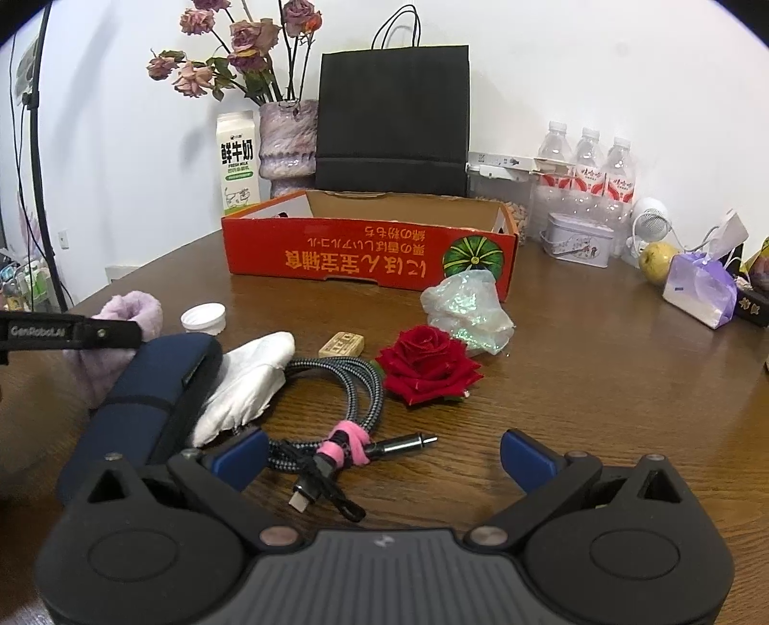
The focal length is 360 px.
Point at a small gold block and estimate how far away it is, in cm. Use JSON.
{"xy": [345, 343], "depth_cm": 25.1}
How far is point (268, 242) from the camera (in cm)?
36.8
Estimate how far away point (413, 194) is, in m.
0.516
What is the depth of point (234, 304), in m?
0.335
